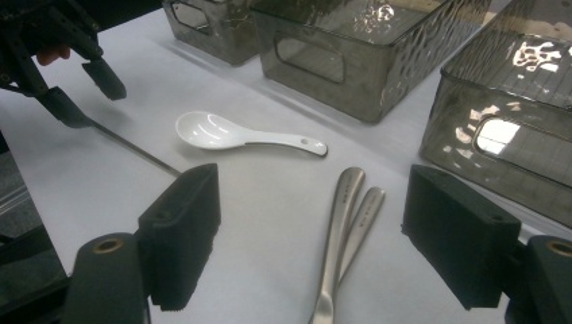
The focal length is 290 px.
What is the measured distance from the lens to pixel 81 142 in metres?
0.29

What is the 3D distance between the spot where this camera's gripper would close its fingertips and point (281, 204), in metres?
0.11

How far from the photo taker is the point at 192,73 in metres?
0.36

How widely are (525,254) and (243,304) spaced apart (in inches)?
5.85

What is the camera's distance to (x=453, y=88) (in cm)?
18.1

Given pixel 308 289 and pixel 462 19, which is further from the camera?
pixel 462 19

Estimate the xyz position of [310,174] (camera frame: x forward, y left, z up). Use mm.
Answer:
(236, -20, -10)

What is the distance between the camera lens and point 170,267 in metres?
0.07

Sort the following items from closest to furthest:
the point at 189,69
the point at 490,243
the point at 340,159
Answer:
1. the point at 490,243
2. the point at 340,159
3. the point at 189,69

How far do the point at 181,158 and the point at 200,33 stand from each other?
19.2 centimetres

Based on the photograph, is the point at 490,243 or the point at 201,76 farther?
the point at 201,76

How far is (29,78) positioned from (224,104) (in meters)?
0.16

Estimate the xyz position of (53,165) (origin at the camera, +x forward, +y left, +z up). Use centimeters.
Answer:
(27.4, 21.8, -0.3)

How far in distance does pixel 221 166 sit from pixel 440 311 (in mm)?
184

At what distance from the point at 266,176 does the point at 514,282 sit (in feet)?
0.61

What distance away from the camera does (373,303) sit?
0.17 metres

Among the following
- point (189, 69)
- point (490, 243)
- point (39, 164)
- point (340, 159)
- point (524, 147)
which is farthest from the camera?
point (189, 69)

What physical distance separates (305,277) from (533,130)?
15.7cm

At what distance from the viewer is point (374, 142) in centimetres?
25.4

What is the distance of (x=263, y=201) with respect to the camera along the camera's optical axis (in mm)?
223

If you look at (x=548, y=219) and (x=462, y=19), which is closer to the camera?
(x=548, y=219)

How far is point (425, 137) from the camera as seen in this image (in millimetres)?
223

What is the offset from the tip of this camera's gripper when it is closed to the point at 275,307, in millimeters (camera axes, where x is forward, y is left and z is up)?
(60, 15, -79)

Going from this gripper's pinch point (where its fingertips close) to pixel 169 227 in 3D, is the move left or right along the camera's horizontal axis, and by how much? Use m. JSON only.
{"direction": "left", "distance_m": 0.034}

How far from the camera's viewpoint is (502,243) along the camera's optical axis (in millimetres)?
70

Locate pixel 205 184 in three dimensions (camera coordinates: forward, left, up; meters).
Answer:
(0.084, 0.023, -0.006)

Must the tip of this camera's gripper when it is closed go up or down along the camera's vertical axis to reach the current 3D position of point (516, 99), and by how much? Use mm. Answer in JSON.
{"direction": "up", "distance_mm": 41}
